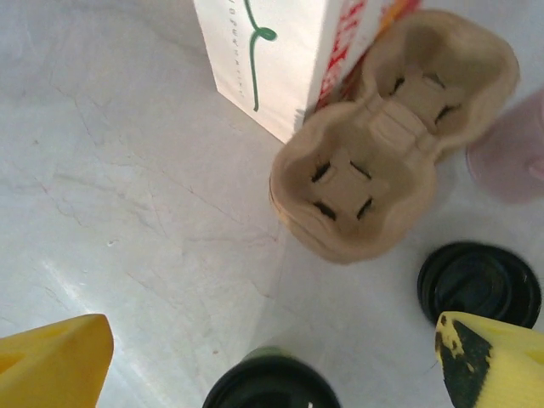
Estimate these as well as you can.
Operator: camera distance: the spot at pixel (x=149, y=78) less than the spot at pixel (x=374, y=314)? Yes or no?
Robot: No
Operator: Checking: how far is the spot at pixel (x=293, y=308) from my camera right now? I need it in centimetres. Number only.
Robot: 31.3
Operator: Using depth, how far is the spot at pixel (x=293, y=308) from the spot at pixel (x=47, y=267)? I need it in centimetres. Number only.
Robot: 24.0
Operator: dist the spot at pixel (x=149, y=78) to the spot at pixel (x=248, y=121)? I need it in centimetres. Number only.
Robot: 12.1
Operator: What's the camera depth reading for the spot at pixel (x=47, y=267)? I need it in centimetres. Number only.
Robot: 31.9
Operator: What's the camera's distance to the spot at pixel (x=396, y=159)? I need it in centimetres. Number only.
Robot: 25.1
Operator: Which sits in front relative to the camera, the spot at pixel (x=447, y=256) or the spot at pixel (x=248, y=121)?
Robot: spot at pixel (x=447, y=256)
